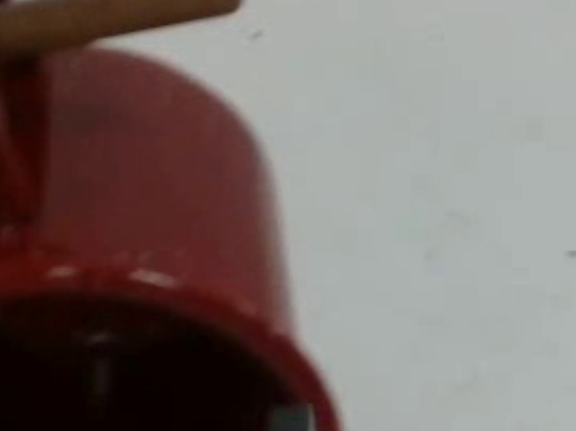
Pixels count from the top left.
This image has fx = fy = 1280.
1. what is distance of the spot at pixel [566, 5] to the camera
(Unit: mm)
In this image, the depth of the spot at pixel [566, 5] is roughly 622 mm.
2. The spot at pixel [134, 130] or the spot at pixel [134, 277]: which one is nearer the camera?
Out of the spot at pixel [134, 130] and the spot at pixel [134, 277], closest to the camera is the spot at pixel [134, 277].
3. How far from the camera would you say the spot at pixel [5, 136] is? (Unit: mm)
The photo places the spot at pixel [5, 136] at a depth of 216 mm.
4. Which sits further from the lens, the spot at pixel [492, 342] or the spot at pixel [47, 143]?
As for the spot at pixel [47, 143] and the spot at pixel [492, 342], the farther away is the spot at pixel [492, 342].
5. Quick one: depth of the spot at pixel [109, 387]? (Unit: mm)
Along the camera's viewing axis, the spot at pixel [109, 387] is 295 mm out.
